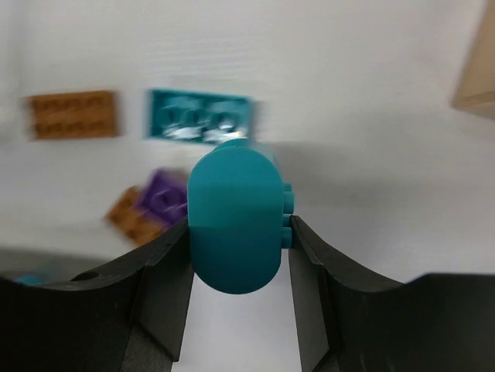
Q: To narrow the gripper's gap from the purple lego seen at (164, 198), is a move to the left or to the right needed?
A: left
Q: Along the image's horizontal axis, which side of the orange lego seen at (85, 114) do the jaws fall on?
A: right
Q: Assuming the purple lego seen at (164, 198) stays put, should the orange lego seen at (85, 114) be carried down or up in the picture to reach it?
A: down
